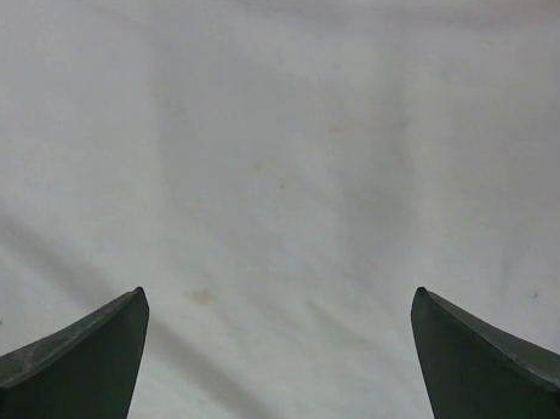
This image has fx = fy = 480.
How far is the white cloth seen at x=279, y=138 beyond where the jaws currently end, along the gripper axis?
153 mm.
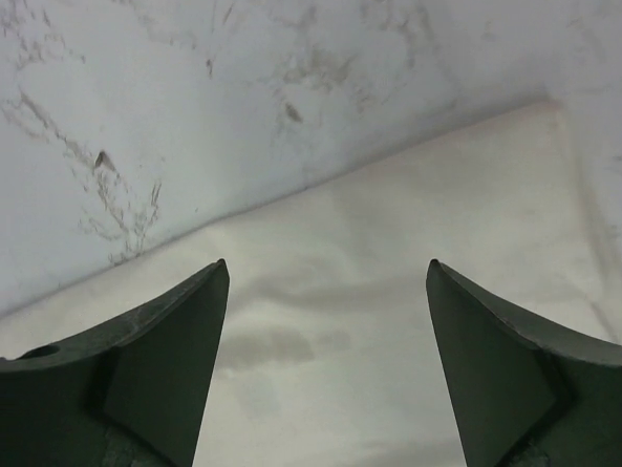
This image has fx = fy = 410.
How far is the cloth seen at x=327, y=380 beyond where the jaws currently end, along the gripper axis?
5 mm.
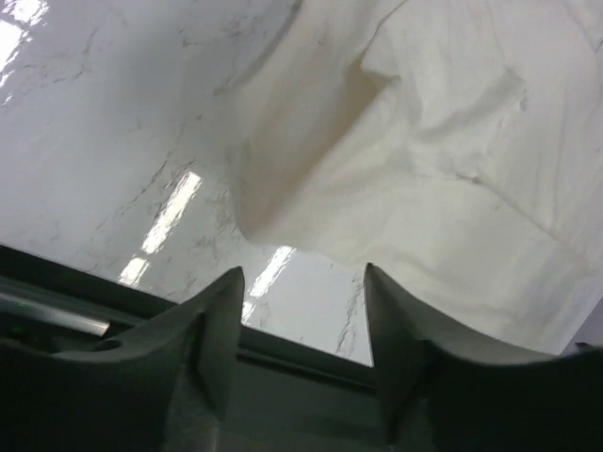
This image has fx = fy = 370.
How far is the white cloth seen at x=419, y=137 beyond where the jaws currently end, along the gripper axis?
184 mm.
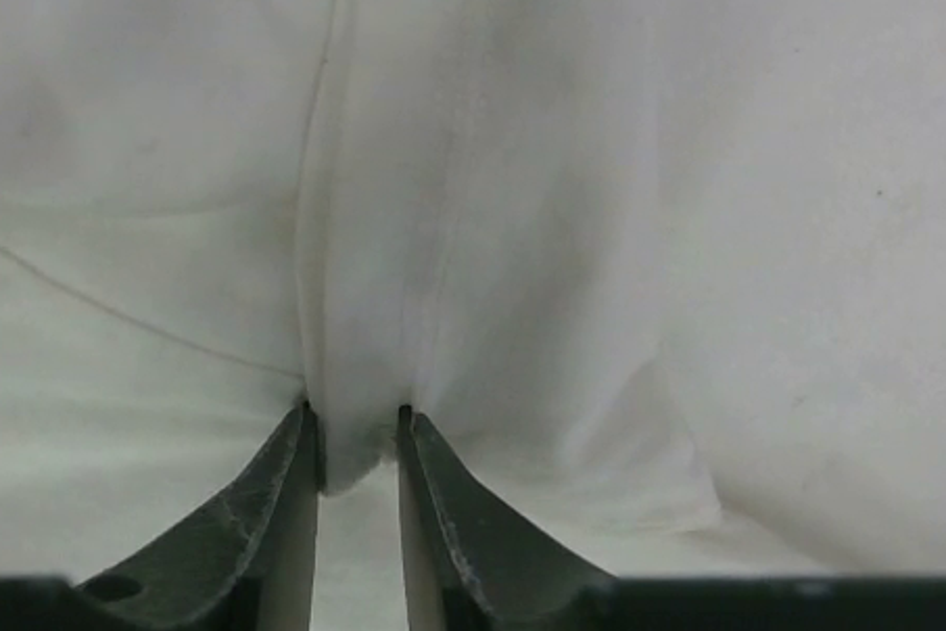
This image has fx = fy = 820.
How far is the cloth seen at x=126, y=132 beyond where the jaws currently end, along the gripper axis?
21 mm.
